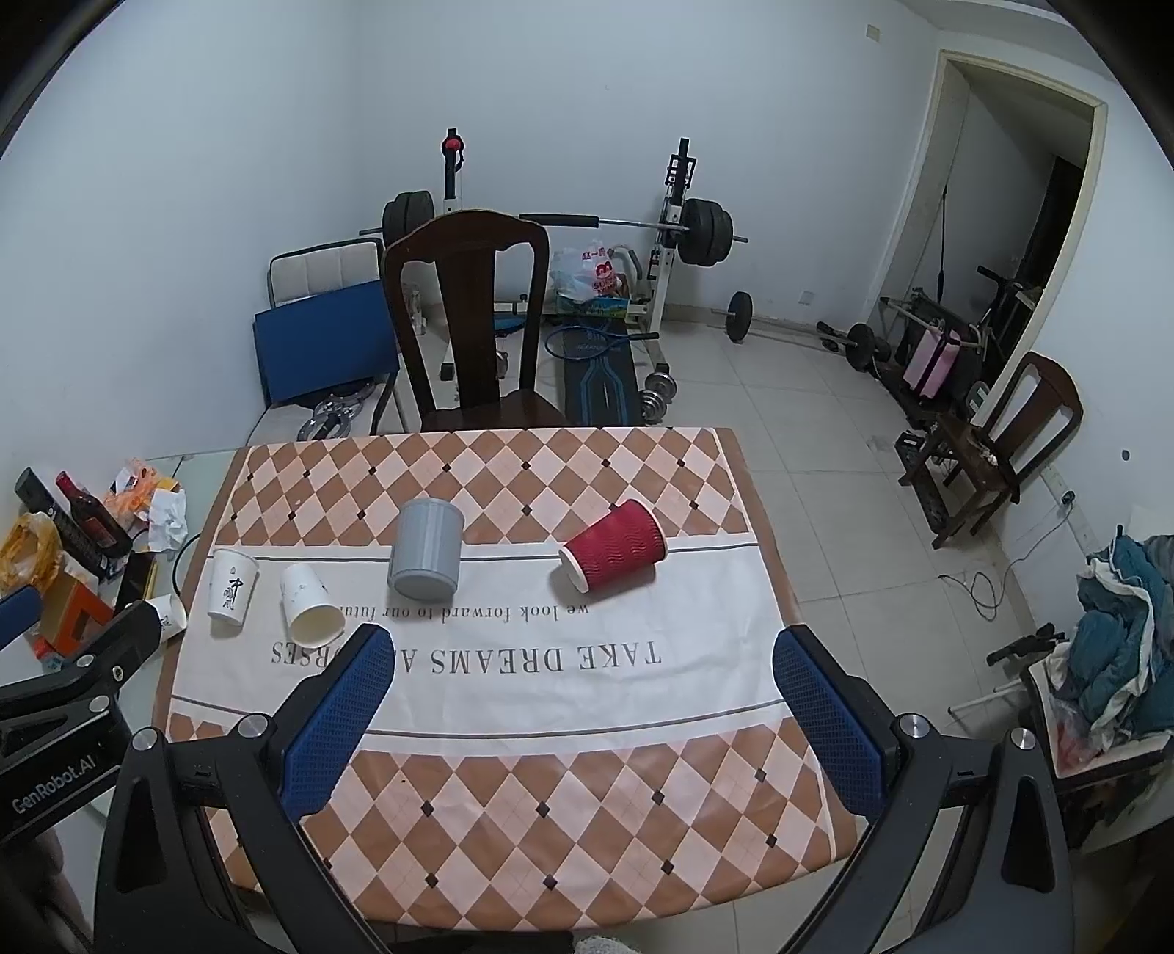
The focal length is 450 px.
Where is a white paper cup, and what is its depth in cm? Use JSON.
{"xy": [315, 621], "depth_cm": 45.2}
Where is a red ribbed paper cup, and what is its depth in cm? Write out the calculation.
Position in the image: (625, 541)
Edge pixels: (568, 573), (657, 523)
Apparent size = √((657 - 568)² + (573 - 523)²) = 102 px
True size ≈ 11.8 cm
Depth = focal length × true size / apparent size = 450 × 11.8 / 102 = 52.1 cm
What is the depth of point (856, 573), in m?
1.45
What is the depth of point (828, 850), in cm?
34.1
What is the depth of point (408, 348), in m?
1.06
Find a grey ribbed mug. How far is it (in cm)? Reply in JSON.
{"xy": [425, 558], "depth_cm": 47.5}
